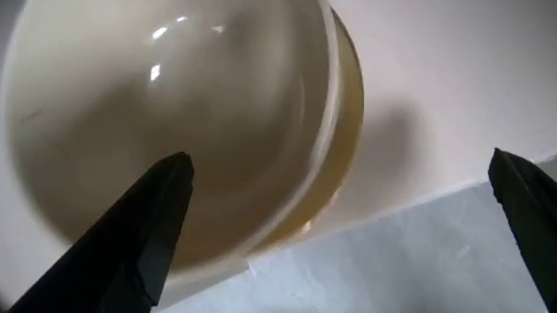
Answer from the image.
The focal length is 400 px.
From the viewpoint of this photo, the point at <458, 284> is 0.557 m away.
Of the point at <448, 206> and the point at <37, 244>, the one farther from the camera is the point at <448, 206>.
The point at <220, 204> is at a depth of 0.173 m.
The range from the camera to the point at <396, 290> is 0.588 m.
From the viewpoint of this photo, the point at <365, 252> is 0.609 m away.
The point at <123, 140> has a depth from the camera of 0.183 m.
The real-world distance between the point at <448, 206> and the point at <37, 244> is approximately 0.509 m.
